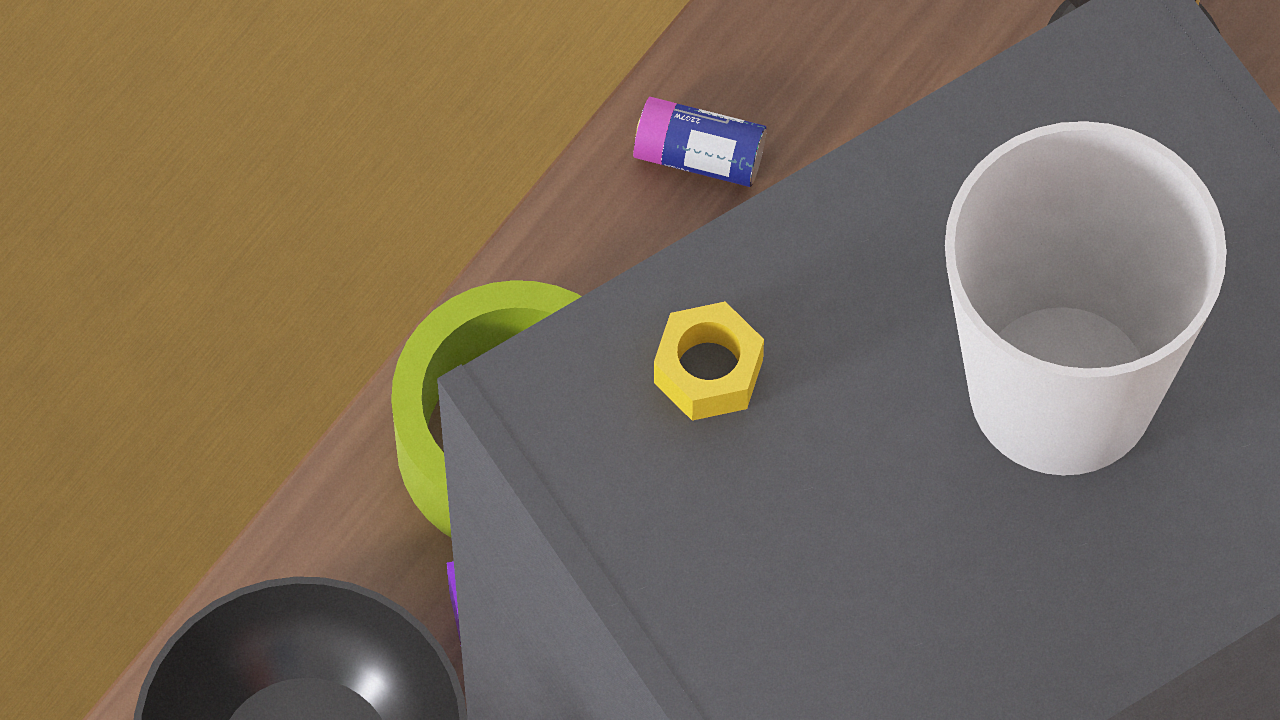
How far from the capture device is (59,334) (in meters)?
3.236

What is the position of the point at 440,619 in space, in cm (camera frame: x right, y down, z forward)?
(-8.0, 10.3, 230.1)

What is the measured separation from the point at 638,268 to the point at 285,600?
40.2cm

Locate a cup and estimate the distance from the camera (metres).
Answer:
(1079, 289), 1.897 metres

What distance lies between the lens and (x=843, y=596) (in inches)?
73.68

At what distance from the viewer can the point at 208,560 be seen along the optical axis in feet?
10.439

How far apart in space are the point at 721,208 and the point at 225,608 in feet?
0.900

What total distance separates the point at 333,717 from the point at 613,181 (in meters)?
0.260

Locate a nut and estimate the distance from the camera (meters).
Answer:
[708, 330], 1.898 meters

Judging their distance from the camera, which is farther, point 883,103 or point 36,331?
point 36,331

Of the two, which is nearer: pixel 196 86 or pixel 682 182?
pixel 682 182

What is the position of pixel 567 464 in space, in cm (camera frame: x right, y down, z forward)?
(-2.4, 3.4, 189.0)

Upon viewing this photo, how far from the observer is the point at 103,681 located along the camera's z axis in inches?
124.16

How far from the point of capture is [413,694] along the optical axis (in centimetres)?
227.2

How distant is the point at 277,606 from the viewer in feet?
7.465

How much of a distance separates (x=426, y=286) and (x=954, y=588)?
4.584ft

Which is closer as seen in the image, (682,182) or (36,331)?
(682,182)

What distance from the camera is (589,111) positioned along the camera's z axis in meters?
3.290

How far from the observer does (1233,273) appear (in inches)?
75.46
